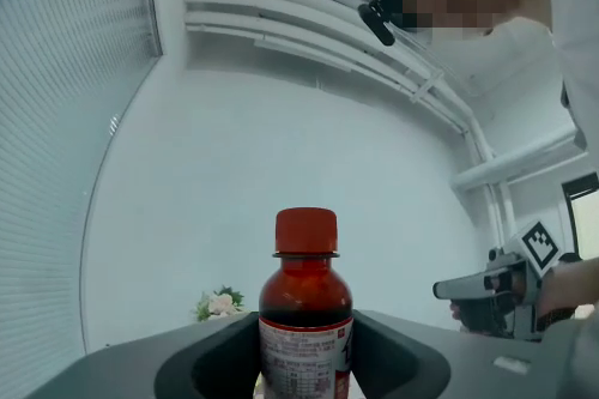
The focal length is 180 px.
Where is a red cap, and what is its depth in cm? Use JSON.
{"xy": [304, 230], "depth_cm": 9.6}
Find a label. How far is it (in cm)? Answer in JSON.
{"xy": [302, 362], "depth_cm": 7.9}
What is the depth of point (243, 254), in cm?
85.7
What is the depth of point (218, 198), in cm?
86.9
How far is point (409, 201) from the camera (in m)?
1.391
